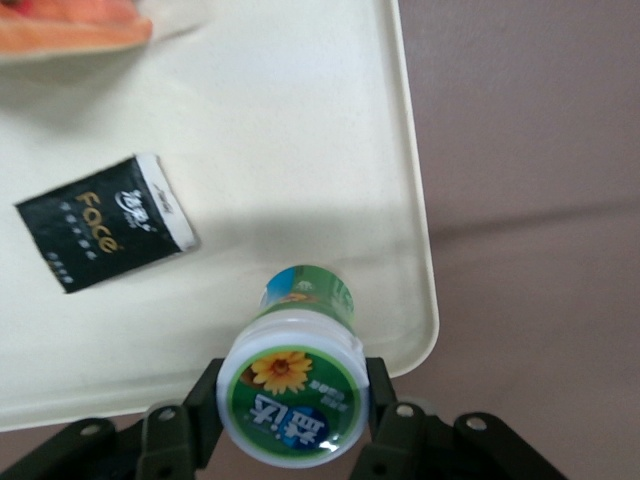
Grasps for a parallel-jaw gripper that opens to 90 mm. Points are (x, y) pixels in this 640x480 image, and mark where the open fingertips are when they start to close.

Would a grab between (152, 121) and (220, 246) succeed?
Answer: No

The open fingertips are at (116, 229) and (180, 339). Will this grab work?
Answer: No

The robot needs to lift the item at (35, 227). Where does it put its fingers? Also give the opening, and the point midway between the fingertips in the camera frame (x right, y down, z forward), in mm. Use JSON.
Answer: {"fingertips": [[82, 158], [147, 283]], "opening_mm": 78, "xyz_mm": [-120, -10, 220]}

